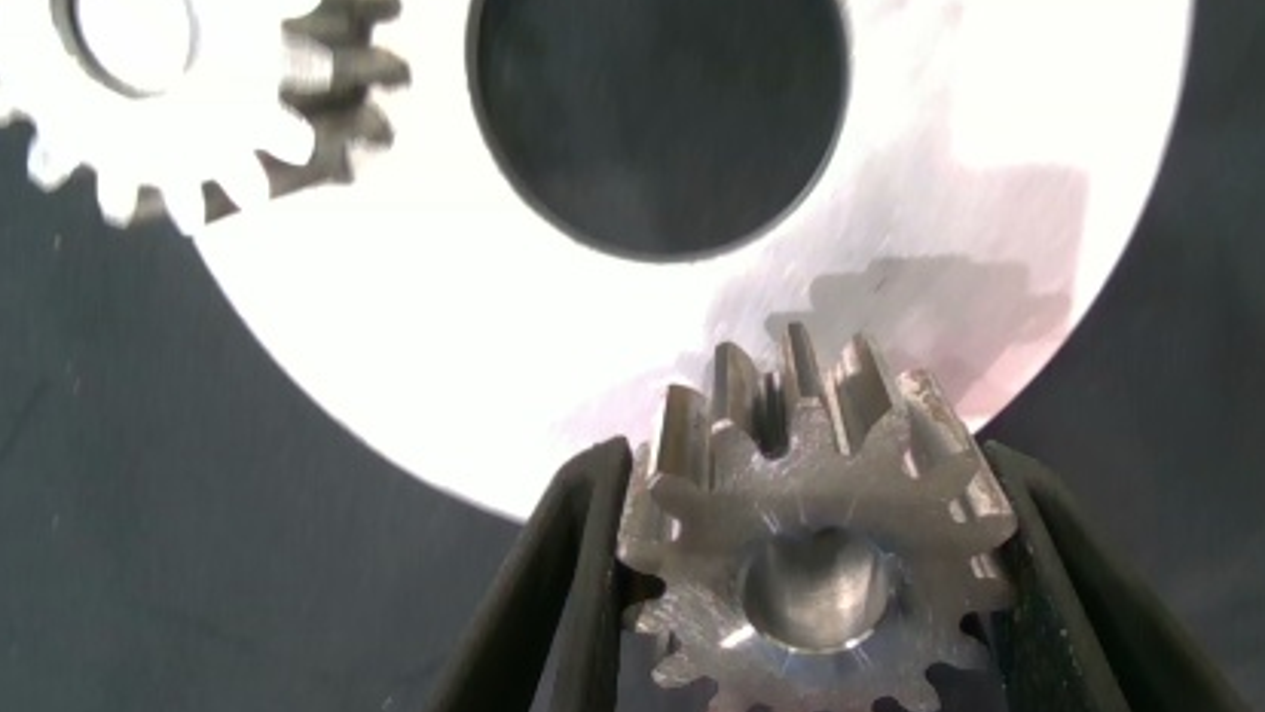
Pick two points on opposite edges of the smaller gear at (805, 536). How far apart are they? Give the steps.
Physical size ≈ 4.1 cm
Edge pixels: (631, 490), (1009, 590)
Size in the image = √((1009 - 631)² + (590 - 490)²) = 391 px
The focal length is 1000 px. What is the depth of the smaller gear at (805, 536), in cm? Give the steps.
Depth = focal length · physical size / size in the image = 1000 · 4.1 / 391 = 10.5 cm
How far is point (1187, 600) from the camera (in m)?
0.173
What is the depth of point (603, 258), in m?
0.142
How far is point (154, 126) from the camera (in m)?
0.108
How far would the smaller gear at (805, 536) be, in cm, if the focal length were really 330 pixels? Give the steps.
Depth = focal length · physical size / size in the image = 330 · 4.1 / 391 = 3.5 cm
